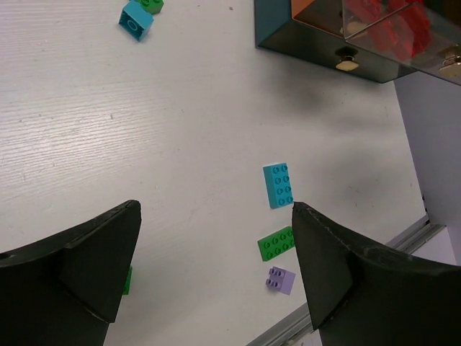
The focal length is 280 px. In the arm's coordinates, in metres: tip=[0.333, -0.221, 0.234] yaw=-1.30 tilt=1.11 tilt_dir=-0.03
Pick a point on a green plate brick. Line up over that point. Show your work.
Green plate brick: pixel (277, 243)
Spot straight below the gripper: (128, 211)
Offset right in the picture ≈ 0.216 m
Offset up in the picture ≈ -0.044 m
Picture right, in the arm's axes = (cos(yaw), sin(yaw)) = (cos(-1.30), sin(-1.30)) = (0.267, -0.964)
Picture up, in the arm's axes = (-sin(yaw), cos(yaw)) = (0.964, 0.267)
Move = offset right × picture right + offset up × picture up = 0.216 × (0.267, -0.964) + (-0.044) × (0.964, 0.267) = (0.015, -0.220) m
Target = tip + move = (0.333, -0.221) + (0.015, -0.220) = (0.348, -0.441) m
Distance to move = √(0.015² + (-0.220)²) = 0.221 m
Lined up before moving (within 0.02 m)? 0.221 ≥ 0.02, so no
